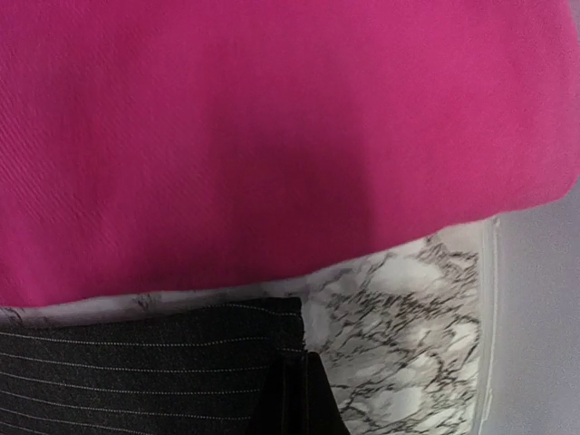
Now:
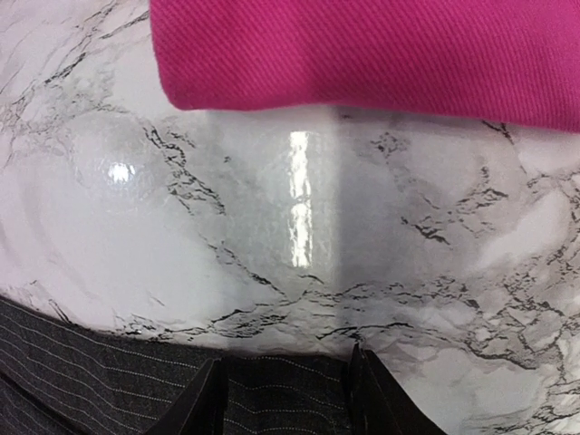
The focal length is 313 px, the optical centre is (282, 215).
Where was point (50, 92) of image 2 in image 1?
out of view
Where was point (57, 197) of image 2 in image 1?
out of view
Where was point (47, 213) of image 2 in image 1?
out of view
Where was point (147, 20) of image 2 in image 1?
out of view
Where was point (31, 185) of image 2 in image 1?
out of view
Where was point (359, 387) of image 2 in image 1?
on the gripper
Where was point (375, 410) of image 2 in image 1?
on the gripper
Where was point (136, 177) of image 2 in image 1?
out of view
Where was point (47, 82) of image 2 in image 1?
out of view
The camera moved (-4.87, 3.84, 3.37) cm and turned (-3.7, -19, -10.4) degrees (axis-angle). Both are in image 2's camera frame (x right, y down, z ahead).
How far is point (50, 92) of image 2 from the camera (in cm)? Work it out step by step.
Match in image 1: out of view, so can't triangulate
Depth by eye: about 11.0 cm
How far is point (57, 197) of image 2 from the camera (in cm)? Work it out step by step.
Match in image 1: out of view, so can't triangulate
Depth by eye: about 11.4 cm
